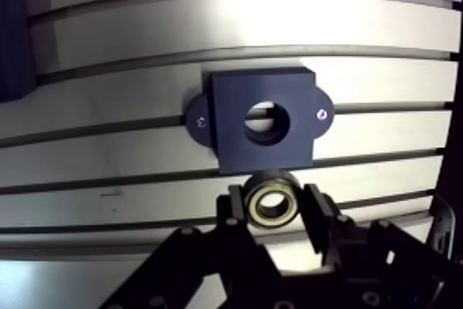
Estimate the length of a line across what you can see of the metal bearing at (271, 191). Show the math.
Physical span ≈ 3.1 cm
Edges: (271, 170), (271, 227)
Span in pixels = 227 − 170 = 57 px
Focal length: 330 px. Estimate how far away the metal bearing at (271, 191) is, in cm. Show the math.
Depth = focal length × physical span / span in pixels = 330 × 3.1 / 57 = 17.9 cm
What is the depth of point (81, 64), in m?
0.234
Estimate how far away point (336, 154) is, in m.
0.281
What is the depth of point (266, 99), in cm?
23.0
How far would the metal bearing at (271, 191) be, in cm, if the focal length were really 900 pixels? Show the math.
Depth = focal length × physical span / span in pixels = 900 × 3.1 / 57 = 48.9 cm
